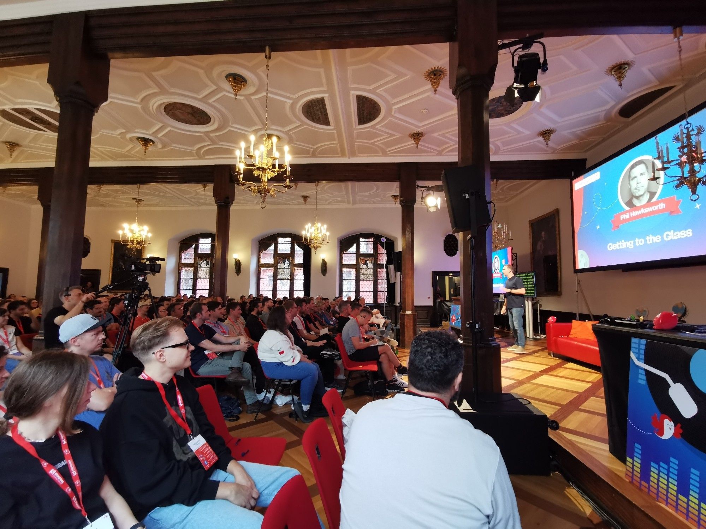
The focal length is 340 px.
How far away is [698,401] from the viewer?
163cm

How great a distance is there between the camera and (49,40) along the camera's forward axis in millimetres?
3616

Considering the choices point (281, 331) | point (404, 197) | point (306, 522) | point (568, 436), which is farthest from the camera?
point (404, 197)

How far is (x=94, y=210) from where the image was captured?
485 inches

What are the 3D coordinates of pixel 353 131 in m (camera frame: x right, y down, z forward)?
(0.01, -2.50, 6.42)

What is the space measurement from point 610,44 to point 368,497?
5.37m

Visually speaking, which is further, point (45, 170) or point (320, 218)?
point (320, 218)

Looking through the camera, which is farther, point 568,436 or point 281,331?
point 281,331

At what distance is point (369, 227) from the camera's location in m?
11.9

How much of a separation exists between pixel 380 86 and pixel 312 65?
1.02 m

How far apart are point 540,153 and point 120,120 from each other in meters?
8.24

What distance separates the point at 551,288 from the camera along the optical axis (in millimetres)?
8512

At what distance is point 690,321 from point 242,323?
21.4 ft

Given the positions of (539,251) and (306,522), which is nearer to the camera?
(306,522)

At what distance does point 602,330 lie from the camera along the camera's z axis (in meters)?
2.34

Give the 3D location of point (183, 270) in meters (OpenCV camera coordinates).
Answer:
(-6.23, 0.23, 12.59)

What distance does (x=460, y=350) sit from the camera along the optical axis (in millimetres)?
1202

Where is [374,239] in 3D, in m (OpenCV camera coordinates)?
(0.79, -0.93, 12.48)

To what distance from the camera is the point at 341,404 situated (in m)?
1.76

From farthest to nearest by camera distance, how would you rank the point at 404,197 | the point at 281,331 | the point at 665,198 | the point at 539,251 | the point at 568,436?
the point at 539,251 → the point at 404,197 → the point at 665,198 → the point at 281,331 → the point at 568,436

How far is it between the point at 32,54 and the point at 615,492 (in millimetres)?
6290

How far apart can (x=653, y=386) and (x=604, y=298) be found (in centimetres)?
573

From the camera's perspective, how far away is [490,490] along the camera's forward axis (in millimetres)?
853
